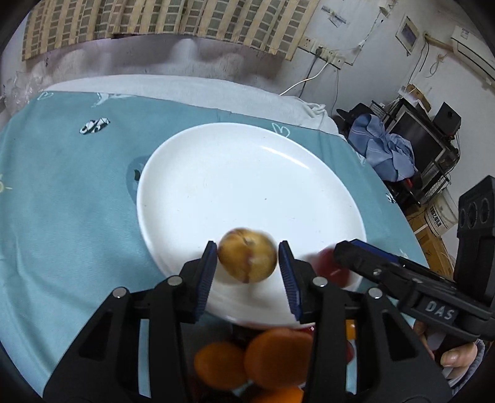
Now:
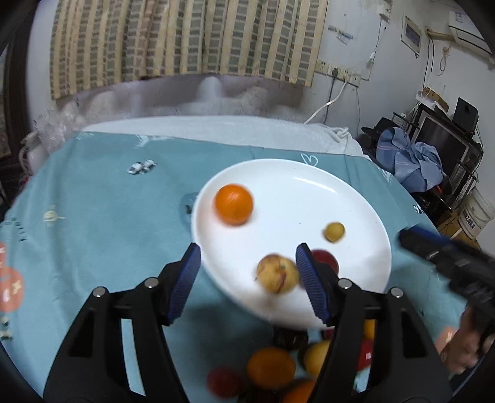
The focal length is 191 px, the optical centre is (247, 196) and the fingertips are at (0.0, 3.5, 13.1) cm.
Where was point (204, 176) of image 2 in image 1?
[161, 137]
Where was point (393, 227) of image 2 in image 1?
[365, 211]
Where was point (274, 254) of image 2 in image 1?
[241, 229]
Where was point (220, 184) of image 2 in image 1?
[176, 147]
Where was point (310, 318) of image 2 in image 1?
[276, 315]
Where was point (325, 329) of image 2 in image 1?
[299, 328]
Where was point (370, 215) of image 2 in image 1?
[343, 197]
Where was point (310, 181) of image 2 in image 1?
[280, 153]
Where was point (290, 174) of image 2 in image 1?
[258, 142]
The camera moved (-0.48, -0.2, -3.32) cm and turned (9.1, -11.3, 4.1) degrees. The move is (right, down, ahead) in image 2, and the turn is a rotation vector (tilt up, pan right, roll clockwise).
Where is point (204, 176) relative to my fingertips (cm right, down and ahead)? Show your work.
Same point in image 1: (161, 137)
Lens distortion: too large to triangulate
Depth ≈ 29.4 cm
Right of the camera = (x - centre x) · depth / focal length = (204 - 247) · 29.4 / 191 = -6.6 cm
Down from the camera = (y - centre y) · depth / focal length = (176 - 196) · 29.4 / 191 = -3.1 cm
From the fingertips = (right, down, depth) - fingertips = (-6.6, -3.1, 29.4) - (0.0, 3.5, 13.1) = (-6.6, -6.6, 16.3) cm
If I closed now, would that point be between the fingertips? no
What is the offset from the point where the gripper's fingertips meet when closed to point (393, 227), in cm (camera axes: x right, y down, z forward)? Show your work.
Same point in image 1: (365, 211)
Lens distortion: too large to triangulate
Depth ≈ 24.5 cm
Right of the camera ≈ 24.3 cm
Down from the camera ≈ 5.1 cm
From the fingertips = (right, down, depth) - fingertips = (24.3, 5.1, 24.5) - (0.0, 3.5, 13.1) = (24.3, 1.6, 11.4) cm
If I closed now, would that point be between the fingertips? no
